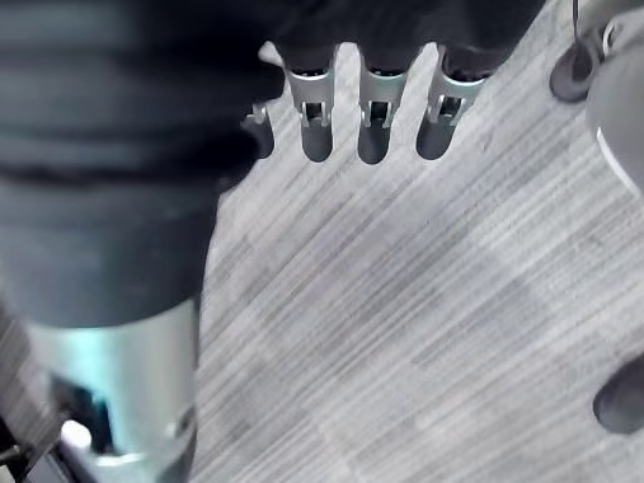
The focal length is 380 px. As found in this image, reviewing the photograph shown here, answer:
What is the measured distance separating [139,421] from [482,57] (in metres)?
0.12

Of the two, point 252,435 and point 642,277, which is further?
point 252,435

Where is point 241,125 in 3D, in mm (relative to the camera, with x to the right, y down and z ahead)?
(-12, -18, 59)

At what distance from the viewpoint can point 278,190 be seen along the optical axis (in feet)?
2.23

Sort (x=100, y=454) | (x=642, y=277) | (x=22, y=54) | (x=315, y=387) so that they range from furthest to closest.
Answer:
(x=315, y=387), (x=642, y=277), (x=100, y=454), (x=22, y=54)

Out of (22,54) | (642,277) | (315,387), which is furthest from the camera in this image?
(315,387)

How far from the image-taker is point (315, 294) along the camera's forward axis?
26.58 inches

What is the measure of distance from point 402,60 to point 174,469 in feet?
0.35

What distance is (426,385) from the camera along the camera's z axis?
0.61 meters

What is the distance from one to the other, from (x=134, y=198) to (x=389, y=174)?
574 mm

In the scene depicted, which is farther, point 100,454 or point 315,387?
point 315,387

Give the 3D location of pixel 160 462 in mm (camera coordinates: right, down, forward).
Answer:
(-33, 45, 78)

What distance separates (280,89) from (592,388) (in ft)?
2.11

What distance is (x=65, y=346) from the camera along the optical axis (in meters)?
0.06

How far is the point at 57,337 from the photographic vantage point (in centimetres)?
6.2

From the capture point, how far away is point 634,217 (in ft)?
1.62

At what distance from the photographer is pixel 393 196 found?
60.3 centimetres

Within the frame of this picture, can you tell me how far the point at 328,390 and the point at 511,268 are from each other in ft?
1.20

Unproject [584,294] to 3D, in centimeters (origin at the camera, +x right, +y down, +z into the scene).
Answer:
(35.0, 7.0, 52.2)

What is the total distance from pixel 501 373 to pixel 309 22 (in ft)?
2.01

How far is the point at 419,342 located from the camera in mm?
611

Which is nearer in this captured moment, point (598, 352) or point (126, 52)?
point (126, 52)

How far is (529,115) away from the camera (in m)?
0.53
